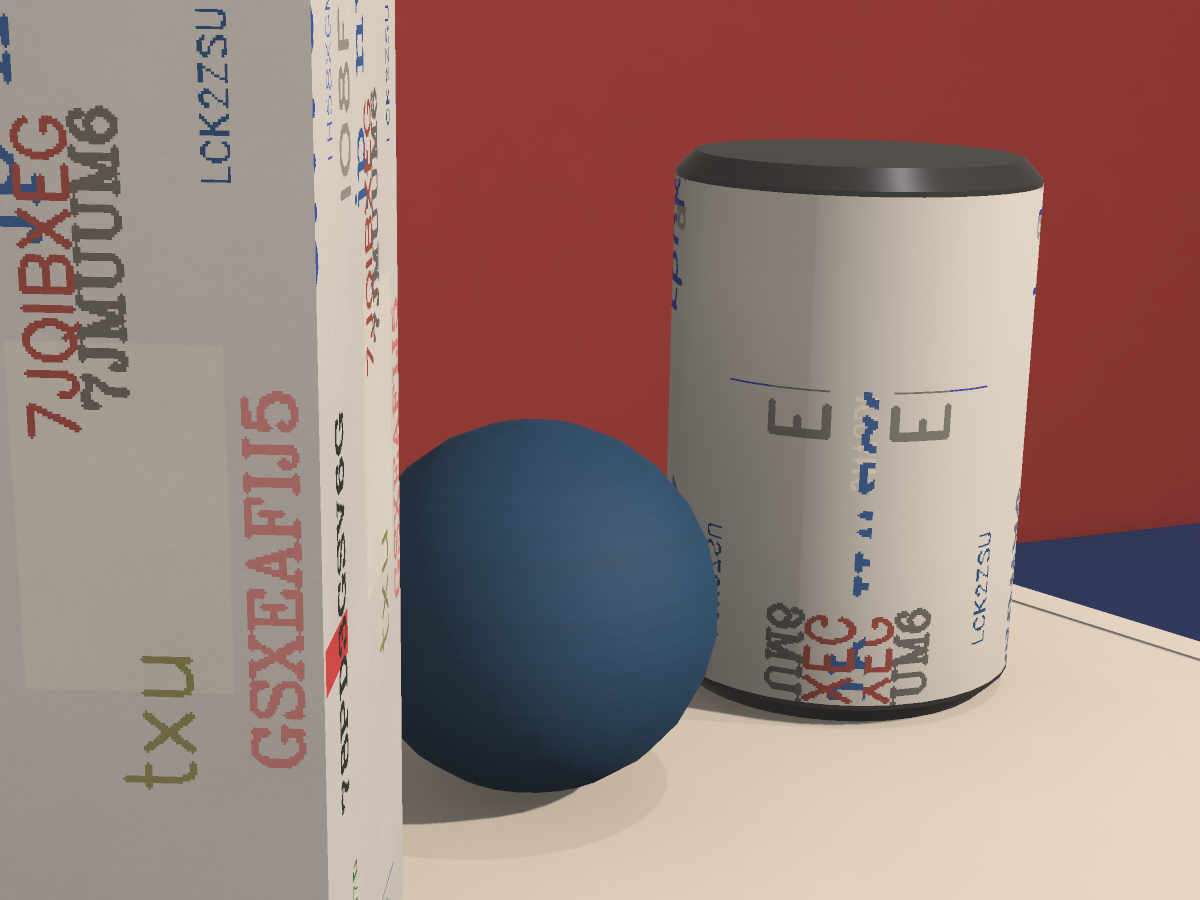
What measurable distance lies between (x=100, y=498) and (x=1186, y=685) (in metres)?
0.26

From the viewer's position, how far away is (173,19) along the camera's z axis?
7.60 inches

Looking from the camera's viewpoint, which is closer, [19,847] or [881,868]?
[19,847]

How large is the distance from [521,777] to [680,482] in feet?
0.28

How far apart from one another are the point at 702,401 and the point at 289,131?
0.18 m

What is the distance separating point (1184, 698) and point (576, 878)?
15.1 centimetres

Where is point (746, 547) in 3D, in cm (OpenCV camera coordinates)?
(2.9, 1.9, 35.9)

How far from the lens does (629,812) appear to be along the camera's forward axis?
0.32 metres

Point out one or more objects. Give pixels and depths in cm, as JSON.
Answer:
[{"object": "can", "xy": [854, 414], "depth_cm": 34.5}]

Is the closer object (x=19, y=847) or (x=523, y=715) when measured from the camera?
(x=19, y=847)

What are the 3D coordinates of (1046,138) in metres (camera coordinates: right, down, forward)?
(0.787, -0.549, 3.213)

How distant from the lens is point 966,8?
10.144ft

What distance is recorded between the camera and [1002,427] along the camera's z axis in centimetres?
35.9

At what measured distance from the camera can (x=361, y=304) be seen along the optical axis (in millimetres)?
233

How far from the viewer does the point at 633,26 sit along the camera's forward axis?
2.88m

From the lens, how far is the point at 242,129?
0.642ft

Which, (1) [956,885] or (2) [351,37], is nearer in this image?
(2) [351,37]

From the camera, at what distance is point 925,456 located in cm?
34.9
